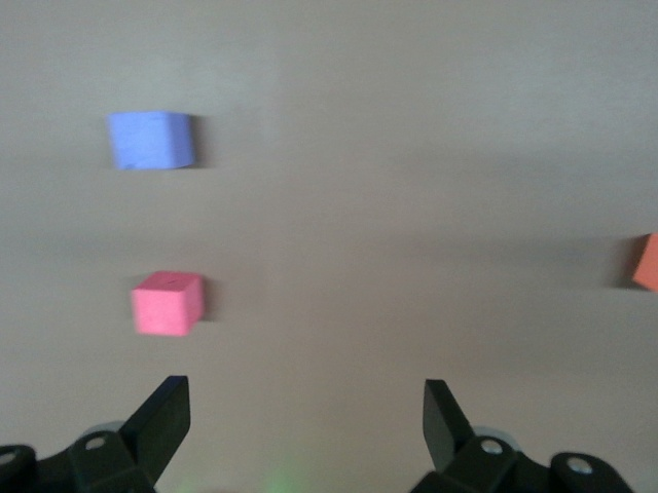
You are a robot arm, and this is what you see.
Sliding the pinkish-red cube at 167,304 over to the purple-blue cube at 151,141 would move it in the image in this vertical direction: up.
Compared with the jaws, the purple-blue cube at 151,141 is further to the left in the image.
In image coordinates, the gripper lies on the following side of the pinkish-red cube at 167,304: right.
